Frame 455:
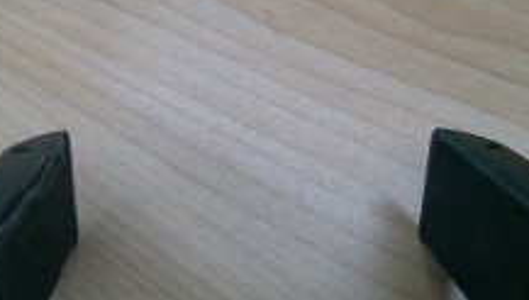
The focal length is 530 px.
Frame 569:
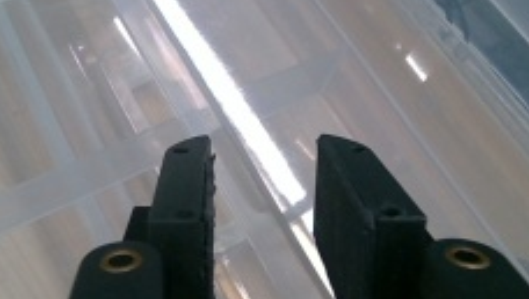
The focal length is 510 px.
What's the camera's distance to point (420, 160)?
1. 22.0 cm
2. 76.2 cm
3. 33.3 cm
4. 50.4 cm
3. 33.3 cm
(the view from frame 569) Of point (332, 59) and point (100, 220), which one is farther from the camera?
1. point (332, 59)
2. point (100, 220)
1. point (332, 59)
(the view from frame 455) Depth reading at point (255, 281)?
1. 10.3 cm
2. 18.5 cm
1. 10.3 cm
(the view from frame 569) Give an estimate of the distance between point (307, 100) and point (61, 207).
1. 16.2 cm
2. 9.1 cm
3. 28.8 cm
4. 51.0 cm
1. 16.2 cm
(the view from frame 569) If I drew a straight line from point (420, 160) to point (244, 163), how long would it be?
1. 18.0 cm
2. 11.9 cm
2. 11.9 cm
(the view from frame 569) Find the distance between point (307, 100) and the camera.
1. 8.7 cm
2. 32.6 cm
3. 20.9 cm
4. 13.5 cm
2. 32.6 cm
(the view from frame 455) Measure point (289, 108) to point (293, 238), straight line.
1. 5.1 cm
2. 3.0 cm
2. 3.0 cm
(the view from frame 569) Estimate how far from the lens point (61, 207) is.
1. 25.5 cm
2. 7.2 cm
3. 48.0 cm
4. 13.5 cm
1. 25.5 cm
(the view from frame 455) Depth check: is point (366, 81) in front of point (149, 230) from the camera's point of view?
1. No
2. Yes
1. No
